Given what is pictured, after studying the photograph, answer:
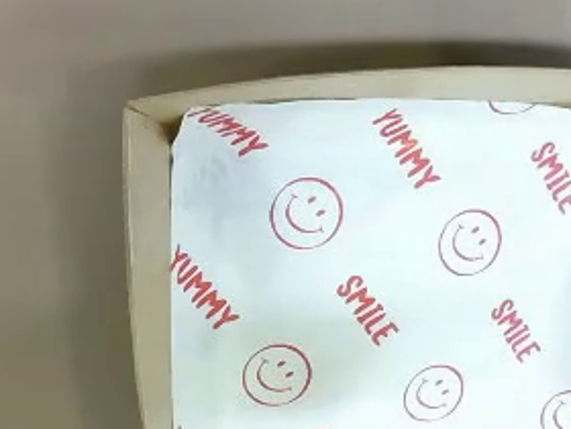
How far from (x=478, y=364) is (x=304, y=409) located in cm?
4.9

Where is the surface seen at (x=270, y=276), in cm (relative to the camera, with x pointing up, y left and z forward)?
(-1.5, 0.4, 17.7)

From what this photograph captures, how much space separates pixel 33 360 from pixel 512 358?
0.13 metres

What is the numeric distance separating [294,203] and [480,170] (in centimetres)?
4.8

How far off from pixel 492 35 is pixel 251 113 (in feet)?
0.20

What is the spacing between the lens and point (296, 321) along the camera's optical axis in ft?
0.59

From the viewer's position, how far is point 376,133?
17.2 cm

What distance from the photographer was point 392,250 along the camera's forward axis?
7.13 inches

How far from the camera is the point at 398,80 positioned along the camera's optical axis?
0.512ft

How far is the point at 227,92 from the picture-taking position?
0.15 meters

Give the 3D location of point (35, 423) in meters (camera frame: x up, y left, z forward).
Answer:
(-0.053, 0.063, 0.176)

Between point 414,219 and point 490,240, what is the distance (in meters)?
0.02

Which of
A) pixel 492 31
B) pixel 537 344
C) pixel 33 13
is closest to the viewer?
pixel 33 13

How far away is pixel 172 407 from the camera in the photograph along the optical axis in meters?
0.18

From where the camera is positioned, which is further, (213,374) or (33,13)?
(213,374)

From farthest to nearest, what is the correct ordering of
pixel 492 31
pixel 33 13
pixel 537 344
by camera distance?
pixel 537 344 > pixel 492 31 > pixel 33 13

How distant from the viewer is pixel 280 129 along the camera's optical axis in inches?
6.60

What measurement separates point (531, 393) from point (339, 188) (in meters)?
0.09

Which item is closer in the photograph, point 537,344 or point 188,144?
point 188,144

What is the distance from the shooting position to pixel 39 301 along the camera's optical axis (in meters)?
0.17

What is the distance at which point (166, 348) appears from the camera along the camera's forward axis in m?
0.17

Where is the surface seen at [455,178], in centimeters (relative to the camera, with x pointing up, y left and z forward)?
(0.9, -4.2, 17.9)
